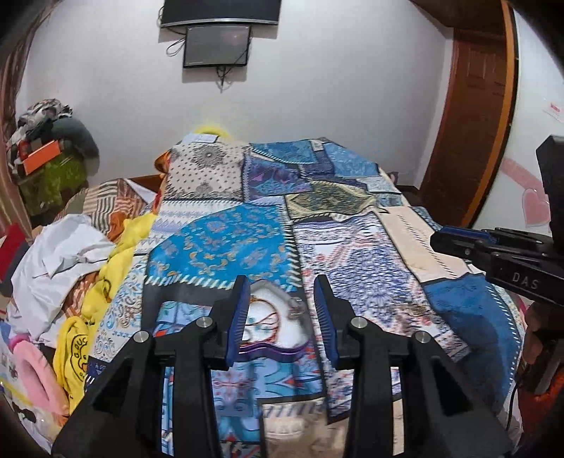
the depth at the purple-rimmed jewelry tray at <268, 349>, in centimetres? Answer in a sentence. It's about 19.2 cm away.
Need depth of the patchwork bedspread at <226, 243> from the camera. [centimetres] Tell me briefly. Maybe 33.6 cm.
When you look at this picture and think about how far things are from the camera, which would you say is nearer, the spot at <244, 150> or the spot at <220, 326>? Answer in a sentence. The spot at <220, 326> is the nearer one.
